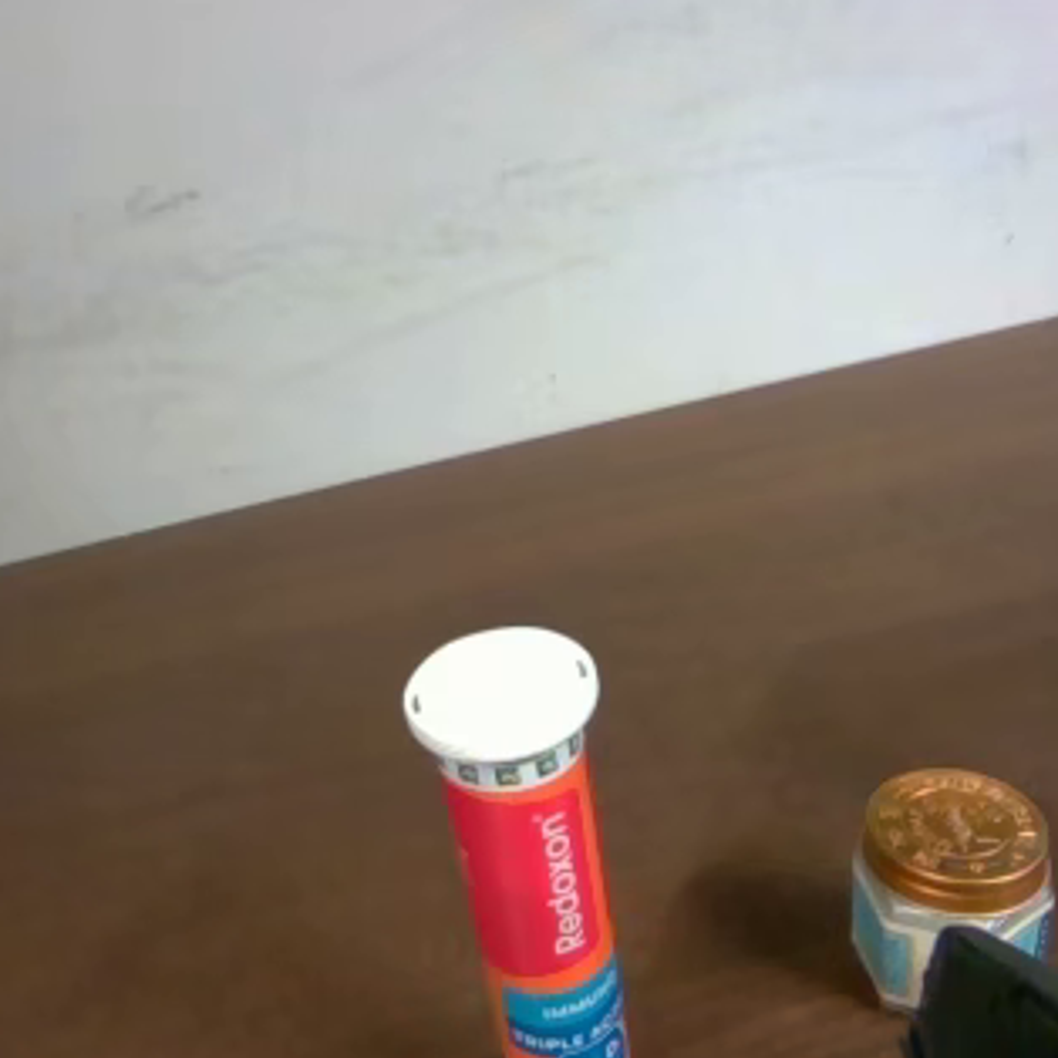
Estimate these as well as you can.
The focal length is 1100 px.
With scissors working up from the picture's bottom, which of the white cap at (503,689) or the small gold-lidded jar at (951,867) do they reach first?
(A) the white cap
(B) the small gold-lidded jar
B

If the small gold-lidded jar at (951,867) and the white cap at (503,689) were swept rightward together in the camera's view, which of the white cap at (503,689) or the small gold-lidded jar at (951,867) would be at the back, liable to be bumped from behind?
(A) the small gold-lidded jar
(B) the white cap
B

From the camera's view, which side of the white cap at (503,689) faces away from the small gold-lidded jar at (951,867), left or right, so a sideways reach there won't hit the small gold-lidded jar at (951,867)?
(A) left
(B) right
A

